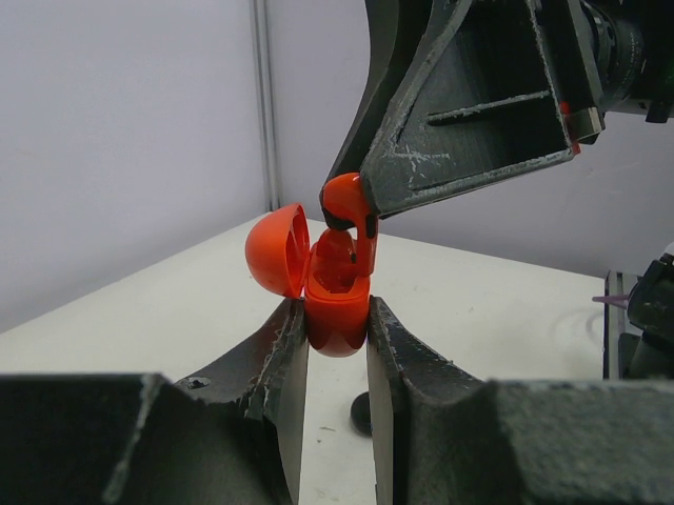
1. For the log: distance between the red case at [335, 331] and the red earbud at [347, 203]? (Unit: m) Tell me briefly.
Estimated: 0.039 m.
2. Would you say the red case at [335, 331] lies more than 0.3 m from where the camera is? (Y/N)
N
3. Please report the distance between the lens and the red earbud at [347, 203]. (Unit: m) Tell me briefly.
Somewhere near 0.117 m.
4. What's the camera depth reading for the surface at [635, 168]? (Unit: m) Tell me briefly.
I'd estimate 0.637 m.
5. Between the surface at [466, 231] and the surface at [217, 320], what's closest to the camera? Tell me briefly.
The surface at [217, 320] is closest.
6. What is the true 3D distance from the surface at [479, 337] to the surface at [466, 231]? (Unit: m) Tell me briefly.
That's roughly 0.324 m.
7. Check if the surface at [479, 337] is closer to camera than the surface at [175, 66]. (Y/N)
Y
8. Estimate depth: the surface at [34, 89]. (Unit: m) Tell me briefly.
It's 0.550 m away.
